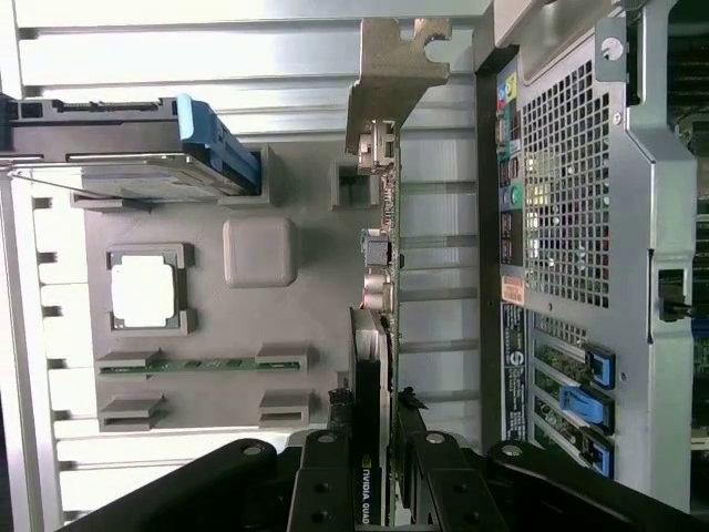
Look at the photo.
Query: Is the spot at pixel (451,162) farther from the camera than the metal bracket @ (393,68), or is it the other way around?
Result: That would be the spot at pixel (451,162).
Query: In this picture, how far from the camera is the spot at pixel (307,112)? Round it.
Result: Depth: 32 cm.
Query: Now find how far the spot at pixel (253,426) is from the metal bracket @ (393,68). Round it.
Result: Straight line: 29 cm.
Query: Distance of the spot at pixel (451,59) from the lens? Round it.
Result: That's 32 cm.
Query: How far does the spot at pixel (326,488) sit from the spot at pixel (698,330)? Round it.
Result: Just about 35 cm.
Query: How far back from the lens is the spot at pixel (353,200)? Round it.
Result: Looks like 30 cm.
